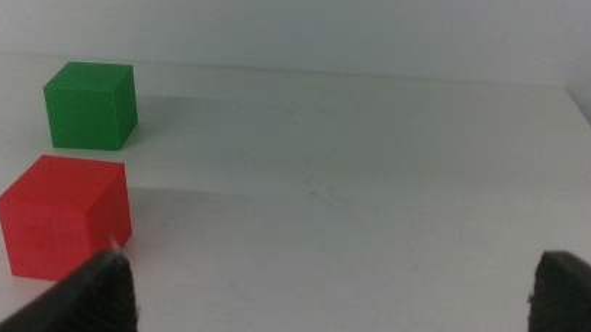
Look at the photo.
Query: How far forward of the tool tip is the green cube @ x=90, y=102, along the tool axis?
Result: 0.356 metres
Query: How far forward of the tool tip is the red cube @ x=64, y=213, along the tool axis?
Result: 0.204 metres
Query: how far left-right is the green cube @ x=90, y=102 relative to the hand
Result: 0.162 metres left
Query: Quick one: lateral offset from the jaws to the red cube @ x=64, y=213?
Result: 0.130 metres left
